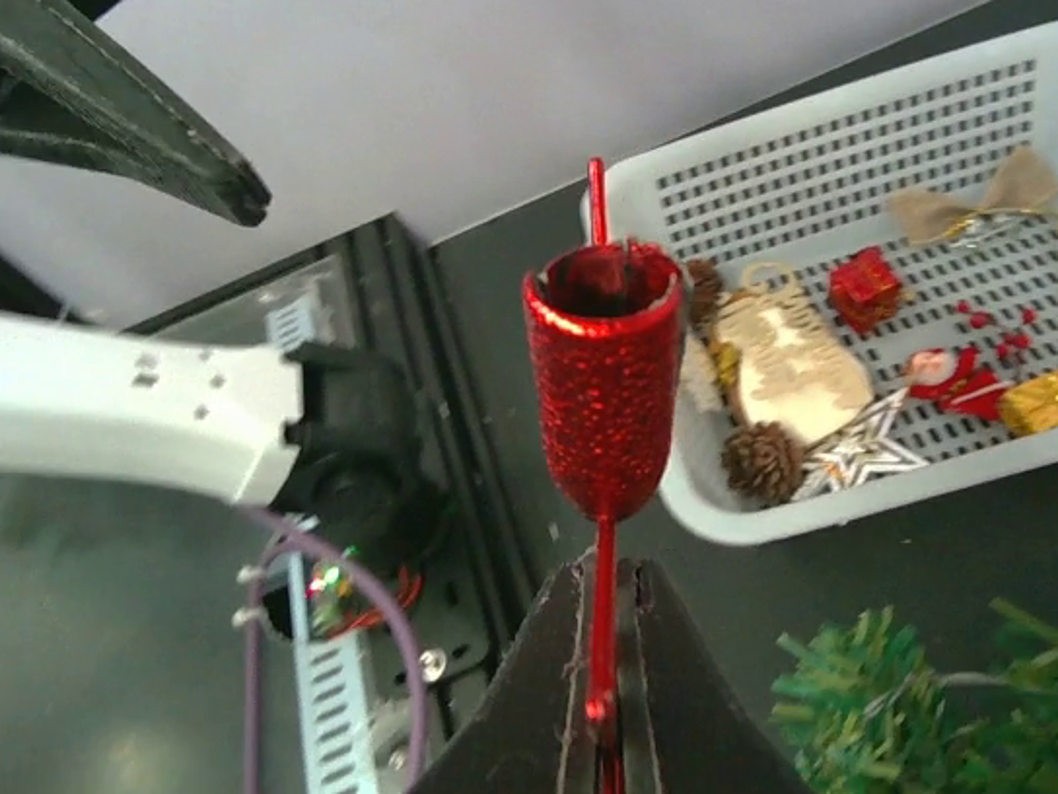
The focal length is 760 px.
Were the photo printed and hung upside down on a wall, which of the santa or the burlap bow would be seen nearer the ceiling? the santa
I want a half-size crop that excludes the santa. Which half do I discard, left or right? right
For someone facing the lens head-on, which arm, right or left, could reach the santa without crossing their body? left
